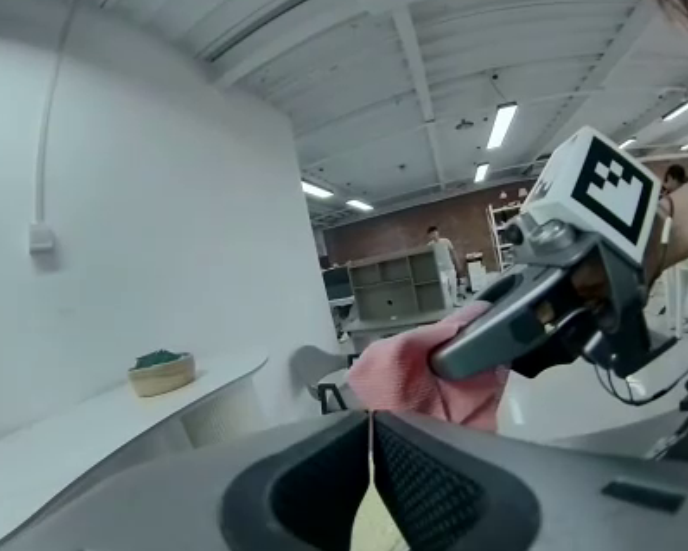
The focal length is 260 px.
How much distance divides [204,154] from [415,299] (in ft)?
6.717

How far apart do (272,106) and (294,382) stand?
2.362 metres

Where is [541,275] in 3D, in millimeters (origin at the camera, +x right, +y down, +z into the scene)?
(125, -1, 139)

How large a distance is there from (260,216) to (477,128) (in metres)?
3.323

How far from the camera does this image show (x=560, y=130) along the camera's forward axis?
2897mm

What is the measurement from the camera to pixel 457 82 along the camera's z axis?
2.145 meters

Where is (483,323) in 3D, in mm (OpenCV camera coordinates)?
(88, 31, 149)

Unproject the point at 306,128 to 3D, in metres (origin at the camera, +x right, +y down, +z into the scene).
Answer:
(-0.431, -1.637, 2.691)

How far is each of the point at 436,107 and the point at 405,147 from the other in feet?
3.403

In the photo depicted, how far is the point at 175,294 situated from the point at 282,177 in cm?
139.9

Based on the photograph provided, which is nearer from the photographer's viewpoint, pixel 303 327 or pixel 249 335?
pixel 249 335

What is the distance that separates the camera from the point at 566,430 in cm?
117.7

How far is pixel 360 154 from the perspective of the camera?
367.0 centimetres

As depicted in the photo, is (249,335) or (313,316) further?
(313,316)

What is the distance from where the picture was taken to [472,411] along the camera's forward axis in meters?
0.160

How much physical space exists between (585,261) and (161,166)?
1.568 meters

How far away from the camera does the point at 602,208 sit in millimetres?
104

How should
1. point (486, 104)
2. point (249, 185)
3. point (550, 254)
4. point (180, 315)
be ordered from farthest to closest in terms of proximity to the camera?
point (486, 104), point (249, 185), point (180, 315), point (550, 254)

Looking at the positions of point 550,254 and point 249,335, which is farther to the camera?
point 249,335

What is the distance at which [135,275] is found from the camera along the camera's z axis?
96.2cm

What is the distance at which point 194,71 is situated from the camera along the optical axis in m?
1.348

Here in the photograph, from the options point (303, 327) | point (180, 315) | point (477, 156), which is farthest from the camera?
point (477, 156)

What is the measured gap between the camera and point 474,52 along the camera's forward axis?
1.715m
